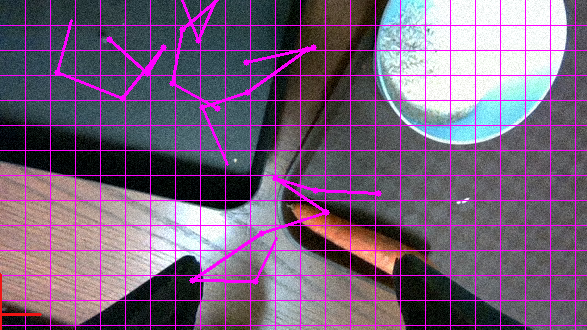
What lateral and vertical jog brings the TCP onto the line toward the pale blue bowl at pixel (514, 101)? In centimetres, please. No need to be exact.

Move 15 centimeters to the right and 2 centimeters up.

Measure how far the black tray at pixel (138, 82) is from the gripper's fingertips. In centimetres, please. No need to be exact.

approx 19 centimeters

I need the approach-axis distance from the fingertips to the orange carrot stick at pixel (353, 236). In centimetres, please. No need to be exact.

Still 12 centimeters.

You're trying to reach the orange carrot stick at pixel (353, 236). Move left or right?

right

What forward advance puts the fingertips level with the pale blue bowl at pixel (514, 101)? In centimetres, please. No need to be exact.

About 13 centimeters.

